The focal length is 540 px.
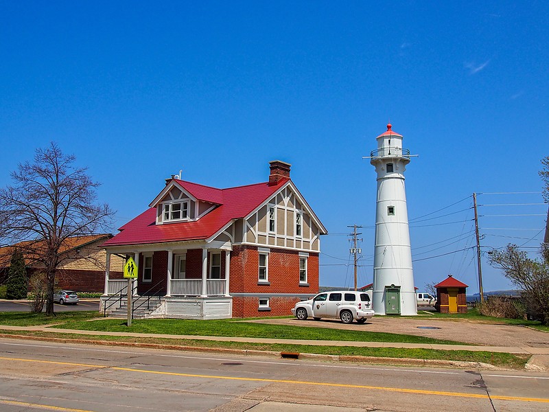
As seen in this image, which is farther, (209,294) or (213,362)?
(209,294)

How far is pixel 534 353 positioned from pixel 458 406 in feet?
26.8

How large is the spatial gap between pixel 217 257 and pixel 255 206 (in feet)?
12.6

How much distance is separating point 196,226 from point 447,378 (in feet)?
72.2

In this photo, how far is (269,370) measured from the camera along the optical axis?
1315cm

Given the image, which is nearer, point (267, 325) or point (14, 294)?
point (267, 325)

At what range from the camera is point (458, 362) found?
46.4 feet

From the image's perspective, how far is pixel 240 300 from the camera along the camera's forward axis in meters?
31.2

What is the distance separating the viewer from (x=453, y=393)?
33.5 feet

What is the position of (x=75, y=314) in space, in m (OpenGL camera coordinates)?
(-11.68, -6.39, -31.97)

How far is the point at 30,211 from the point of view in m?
28.2

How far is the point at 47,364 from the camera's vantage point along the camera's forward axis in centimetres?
1395

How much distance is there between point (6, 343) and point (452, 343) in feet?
51.6

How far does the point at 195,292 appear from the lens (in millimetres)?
30234

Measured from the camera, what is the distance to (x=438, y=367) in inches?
550

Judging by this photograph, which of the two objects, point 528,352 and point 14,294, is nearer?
point 528,352

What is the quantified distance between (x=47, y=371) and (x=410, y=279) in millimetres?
32996

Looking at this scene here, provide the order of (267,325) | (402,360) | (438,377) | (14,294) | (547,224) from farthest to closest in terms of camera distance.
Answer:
(14,294), (547,224), (267,325), (402,360), (438,377)

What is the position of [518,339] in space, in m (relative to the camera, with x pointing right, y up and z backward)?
(9.21, -5.04, -20.53)

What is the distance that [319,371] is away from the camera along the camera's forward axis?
13.1 meters

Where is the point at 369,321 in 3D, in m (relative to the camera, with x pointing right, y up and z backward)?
(5.33, -6.48, -30.48)

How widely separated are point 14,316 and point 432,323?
2414 centimetres

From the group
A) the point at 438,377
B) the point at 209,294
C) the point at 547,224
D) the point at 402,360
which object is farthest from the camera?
the point at 547,224
